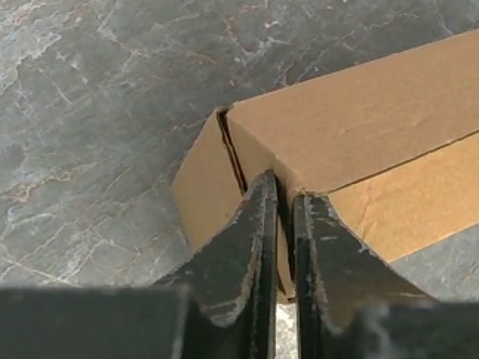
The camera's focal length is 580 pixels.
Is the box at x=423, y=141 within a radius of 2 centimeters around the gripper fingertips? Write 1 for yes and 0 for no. 0
